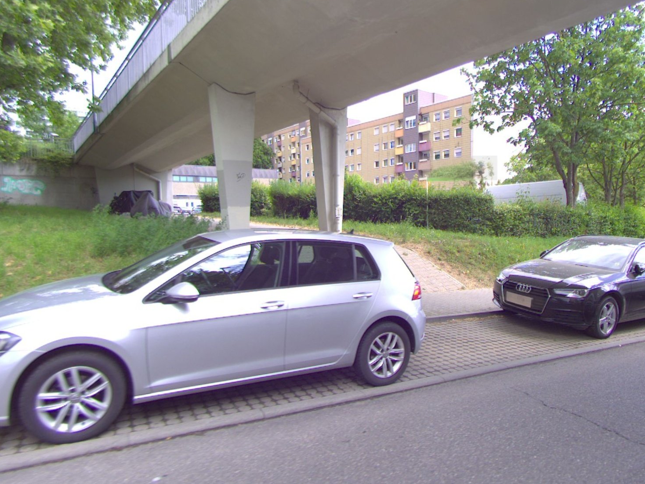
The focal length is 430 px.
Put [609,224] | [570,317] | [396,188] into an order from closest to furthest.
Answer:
[570,317]
[396,188]
[609,224]

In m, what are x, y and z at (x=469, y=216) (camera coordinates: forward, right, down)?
(14.09, 4.87, -0.80)

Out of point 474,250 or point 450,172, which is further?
point 450,172

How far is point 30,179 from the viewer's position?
25915mm

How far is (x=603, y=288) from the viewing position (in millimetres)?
6148

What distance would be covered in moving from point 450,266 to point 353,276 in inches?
275

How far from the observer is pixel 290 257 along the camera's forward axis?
13.1ft

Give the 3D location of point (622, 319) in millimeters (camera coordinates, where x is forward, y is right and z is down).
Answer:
(7469, 5392, 1337)

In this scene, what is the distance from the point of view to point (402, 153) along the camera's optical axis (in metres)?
65.5

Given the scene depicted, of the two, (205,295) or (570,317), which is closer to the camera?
(205,295)

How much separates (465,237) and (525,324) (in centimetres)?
593

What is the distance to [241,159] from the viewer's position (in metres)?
11.0

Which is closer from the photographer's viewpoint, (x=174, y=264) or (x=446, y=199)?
(x=174, y=264)

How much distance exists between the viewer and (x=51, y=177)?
86.4 ft

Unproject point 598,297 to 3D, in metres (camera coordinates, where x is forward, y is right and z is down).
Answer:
(6.32, 4.18, 0.82)

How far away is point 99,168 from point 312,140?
18.9 m

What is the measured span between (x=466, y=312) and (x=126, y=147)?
17812 mm

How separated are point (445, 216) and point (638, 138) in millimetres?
9710

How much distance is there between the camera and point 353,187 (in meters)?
16.9

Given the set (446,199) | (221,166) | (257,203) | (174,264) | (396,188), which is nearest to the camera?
(174,264)

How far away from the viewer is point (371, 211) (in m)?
16.3

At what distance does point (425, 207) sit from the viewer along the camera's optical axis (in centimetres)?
1477

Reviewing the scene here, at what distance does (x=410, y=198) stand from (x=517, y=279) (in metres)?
8.60
